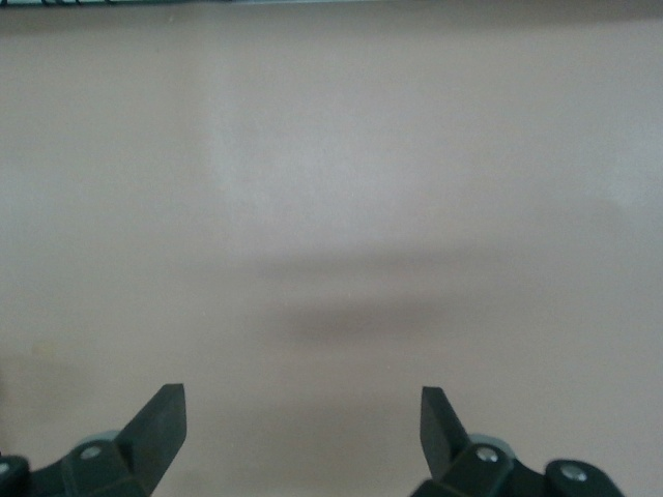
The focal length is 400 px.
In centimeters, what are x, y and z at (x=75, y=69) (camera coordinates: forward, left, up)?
(52.7, 34.4, 24.0)

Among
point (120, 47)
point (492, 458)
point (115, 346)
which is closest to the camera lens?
point (492, 458)

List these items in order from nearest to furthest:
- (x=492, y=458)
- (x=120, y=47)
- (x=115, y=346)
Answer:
(x=492, y=458) → (x=120, y=47) → (x=115, y=346)

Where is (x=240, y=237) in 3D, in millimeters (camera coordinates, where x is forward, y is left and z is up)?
(551, 128, 17)

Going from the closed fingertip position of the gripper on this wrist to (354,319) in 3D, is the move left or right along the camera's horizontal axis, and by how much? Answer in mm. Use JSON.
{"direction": "right", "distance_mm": 40}

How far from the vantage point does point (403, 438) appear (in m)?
0.580

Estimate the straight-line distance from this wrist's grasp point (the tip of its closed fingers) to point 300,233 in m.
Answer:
0.398

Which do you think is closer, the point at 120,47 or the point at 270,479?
the point at 120,47

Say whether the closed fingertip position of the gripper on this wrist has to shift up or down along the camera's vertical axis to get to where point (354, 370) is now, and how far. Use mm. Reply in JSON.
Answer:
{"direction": "down", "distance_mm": 111}

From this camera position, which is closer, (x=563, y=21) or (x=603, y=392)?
(x=563, y=21)

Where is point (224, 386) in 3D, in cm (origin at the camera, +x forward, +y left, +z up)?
(57.1, 15.7, -19.6)

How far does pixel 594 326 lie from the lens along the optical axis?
56.6 cm

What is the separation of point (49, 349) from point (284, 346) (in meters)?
0.335

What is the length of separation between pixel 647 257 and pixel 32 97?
870mm

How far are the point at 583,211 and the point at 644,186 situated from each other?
9.0 cm

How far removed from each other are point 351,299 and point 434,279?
4.68 inches

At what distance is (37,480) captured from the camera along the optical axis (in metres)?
0.103

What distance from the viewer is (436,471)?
12.9 centimetres

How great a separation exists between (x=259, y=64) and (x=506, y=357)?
529 millimetres

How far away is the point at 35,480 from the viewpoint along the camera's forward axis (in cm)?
10.3

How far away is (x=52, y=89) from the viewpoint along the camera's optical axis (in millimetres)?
530

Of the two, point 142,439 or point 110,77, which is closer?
point 142,439

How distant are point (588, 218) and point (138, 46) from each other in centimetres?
65.3

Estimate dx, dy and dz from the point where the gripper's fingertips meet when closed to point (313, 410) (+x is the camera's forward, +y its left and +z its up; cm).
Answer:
(41.1, 1.9, -17.1)

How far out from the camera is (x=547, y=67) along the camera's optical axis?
1.743 feet

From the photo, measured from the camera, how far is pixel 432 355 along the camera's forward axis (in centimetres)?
56.8

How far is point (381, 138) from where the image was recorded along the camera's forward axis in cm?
53.9
